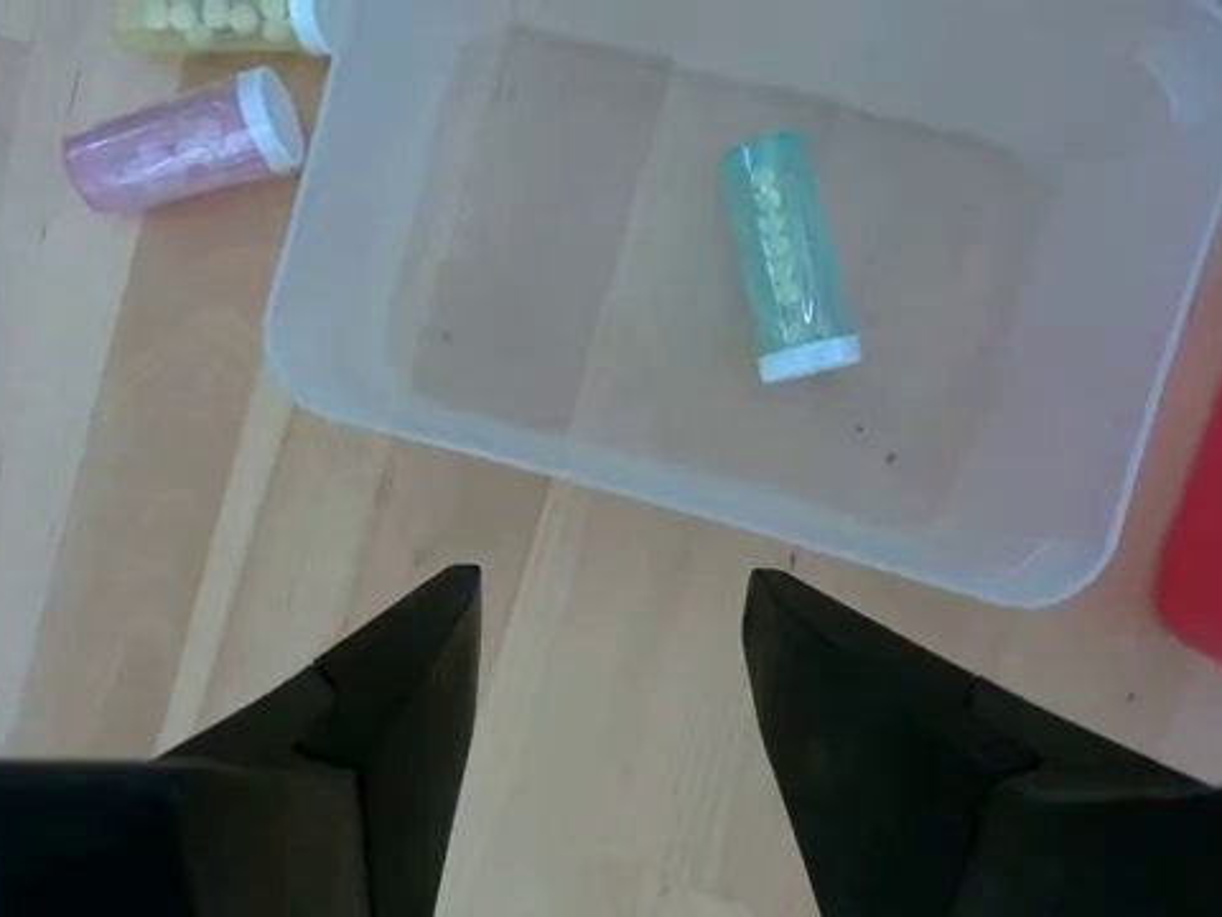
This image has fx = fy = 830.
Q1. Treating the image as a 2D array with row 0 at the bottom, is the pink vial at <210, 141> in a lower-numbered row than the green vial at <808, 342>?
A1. no

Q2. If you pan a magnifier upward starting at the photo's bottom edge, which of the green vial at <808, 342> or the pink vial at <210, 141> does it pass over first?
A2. the green vial

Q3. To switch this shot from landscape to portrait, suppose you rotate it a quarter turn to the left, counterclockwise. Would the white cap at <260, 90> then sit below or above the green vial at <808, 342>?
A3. below

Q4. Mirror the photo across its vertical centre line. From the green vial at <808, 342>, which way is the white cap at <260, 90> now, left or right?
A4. right

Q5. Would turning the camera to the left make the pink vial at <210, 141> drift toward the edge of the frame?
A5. no

